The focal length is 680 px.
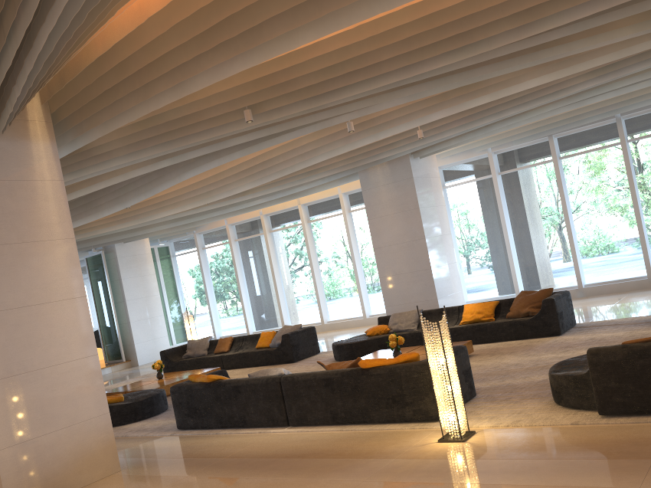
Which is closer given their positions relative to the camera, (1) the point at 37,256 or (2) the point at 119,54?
(2) the point at 119,54

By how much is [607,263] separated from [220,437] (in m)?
9.84

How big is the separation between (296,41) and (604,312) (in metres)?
8.20

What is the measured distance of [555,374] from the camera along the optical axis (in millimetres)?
6135

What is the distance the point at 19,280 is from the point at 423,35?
4662 mm

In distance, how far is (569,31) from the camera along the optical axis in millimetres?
6924

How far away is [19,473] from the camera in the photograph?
624cm

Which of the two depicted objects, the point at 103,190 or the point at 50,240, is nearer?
the point at 50,240

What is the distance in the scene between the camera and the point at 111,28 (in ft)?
19.4

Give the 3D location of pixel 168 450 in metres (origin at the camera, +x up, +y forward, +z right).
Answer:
(-2.34, 7.63, -1.78)

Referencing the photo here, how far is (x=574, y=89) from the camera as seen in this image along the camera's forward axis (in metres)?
10.1

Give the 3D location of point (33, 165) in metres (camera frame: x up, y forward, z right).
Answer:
(0.79, 6.95, -2.97)

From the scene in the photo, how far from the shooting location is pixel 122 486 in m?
6.43

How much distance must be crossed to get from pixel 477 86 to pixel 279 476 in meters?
6.03

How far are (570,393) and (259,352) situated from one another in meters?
8.24

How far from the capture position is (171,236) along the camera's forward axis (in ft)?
69.3

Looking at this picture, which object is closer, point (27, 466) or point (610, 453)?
point (610, 453)

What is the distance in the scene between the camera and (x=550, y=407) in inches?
244

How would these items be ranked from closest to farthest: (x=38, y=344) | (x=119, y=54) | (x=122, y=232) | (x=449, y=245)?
(x=119, y=54), (x=38, y=344), (x=449, y=245), (x=122, y=232)

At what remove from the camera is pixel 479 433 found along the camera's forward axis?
583cm

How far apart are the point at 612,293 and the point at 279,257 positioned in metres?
8.97

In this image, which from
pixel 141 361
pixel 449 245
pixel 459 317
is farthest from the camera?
pixel 141 361

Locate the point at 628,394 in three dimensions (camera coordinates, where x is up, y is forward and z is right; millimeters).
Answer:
(-1207, 5389, 2423)
